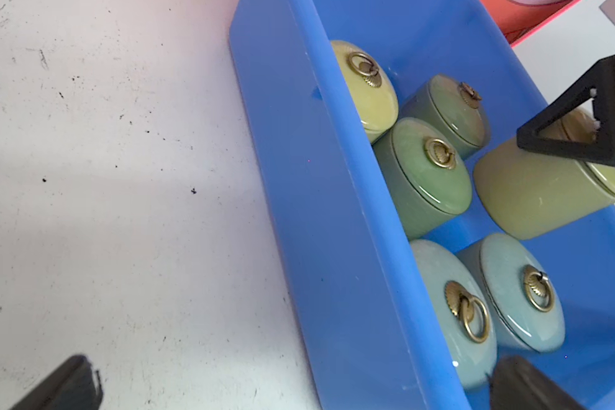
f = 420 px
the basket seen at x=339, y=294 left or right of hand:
right
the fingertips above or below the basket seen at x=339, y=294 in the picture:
below
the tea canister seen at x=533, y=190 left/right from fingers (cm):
right: 20
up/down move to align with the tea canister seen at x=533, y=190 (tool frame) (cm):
down: 10
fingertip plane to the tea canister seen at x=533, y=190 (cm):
23
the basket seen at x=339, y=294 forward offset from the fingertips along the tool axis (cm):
11
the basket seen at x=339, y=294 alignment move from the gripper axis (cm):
right: 3, down: 9
